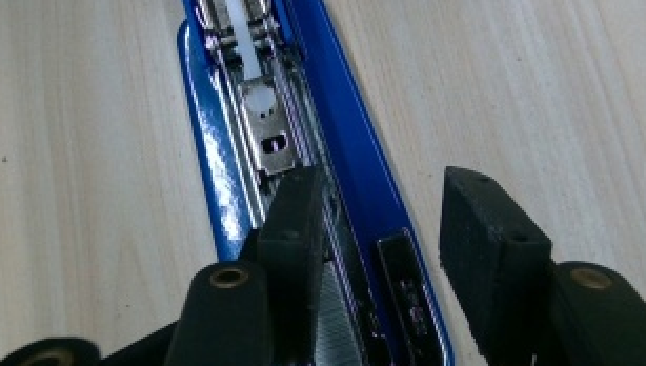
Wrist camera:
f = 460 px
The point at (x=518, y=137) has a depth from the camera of 13.9 centimeters.
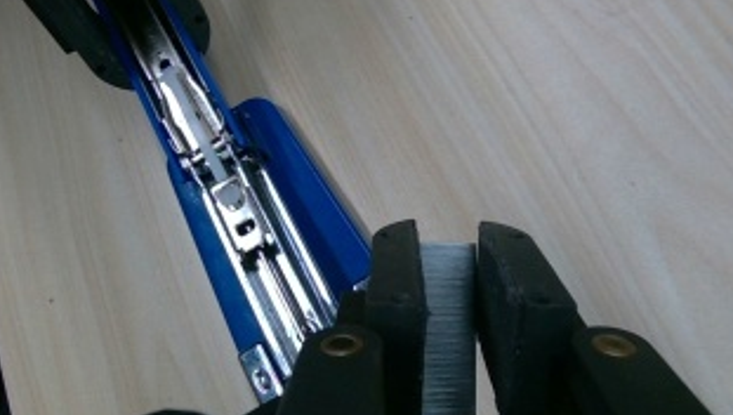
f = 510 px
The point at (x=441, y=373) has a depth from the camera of 9.3 centimeters.
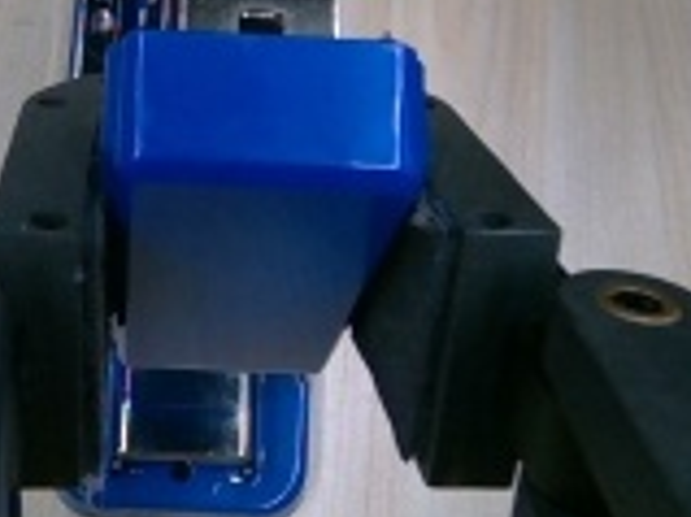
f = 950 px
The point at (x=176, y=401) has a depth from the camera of 18.1 centimeters.
